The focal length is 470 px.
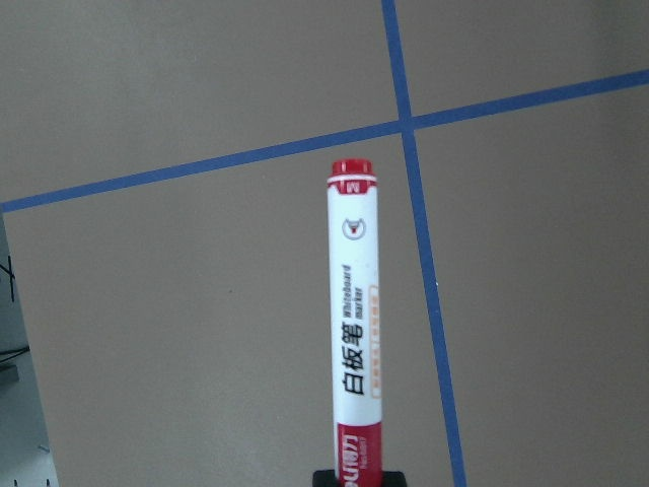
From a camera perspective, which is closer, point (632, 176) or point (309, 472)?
point (632, 176)

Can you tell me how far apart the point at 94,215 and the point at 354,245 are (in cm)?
38.4

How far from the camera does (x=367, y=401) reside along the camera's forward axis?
123mm

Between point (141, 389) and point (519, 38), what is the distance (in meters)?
0.440

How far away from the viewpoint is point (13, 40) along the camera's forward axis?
1.422ft

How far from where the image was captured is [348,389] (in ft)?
0.406

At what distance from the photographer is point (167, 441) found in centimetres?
44.5

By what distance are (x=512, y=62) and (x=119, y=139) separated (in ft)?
1.098

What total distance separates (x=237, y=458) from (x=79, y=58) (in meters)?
0.390

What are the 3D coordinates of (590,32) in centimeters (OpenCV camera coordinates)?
(19.1, -15.3, 33.6)

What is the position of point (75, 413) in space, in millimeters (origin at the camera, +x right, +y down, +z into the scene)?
(-245, 165, 462)

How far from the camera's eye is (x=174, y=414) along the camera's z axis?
1.445 ft

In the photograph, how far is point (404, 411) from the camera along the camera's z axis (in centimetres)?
39.6

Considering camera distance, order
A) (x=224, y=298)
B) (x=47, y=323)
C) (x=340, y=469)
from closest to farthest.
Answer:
(x=340, y=469) < (x=224, y=298) < (x=47, y=323)

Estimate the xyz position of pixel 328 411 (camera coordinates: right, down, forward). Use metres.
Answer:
(0.003, 0.144, 0.410)

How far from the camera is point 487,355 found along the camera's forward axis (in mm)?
377

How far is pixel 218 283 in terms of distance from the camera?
418 mm

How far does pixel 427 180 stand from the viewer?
1.220 ft

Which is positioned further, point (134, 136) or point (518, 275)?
point (134, 136)

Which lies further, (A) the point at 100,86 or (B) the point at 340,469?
(A) the point at 100,86

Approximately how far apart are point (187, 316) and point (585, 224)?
1.110 ft

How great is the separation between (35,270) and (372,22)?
1.257ft

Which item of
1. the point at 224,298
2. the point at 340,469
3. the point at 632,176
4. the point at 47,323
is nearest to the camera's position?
the point at 340,469
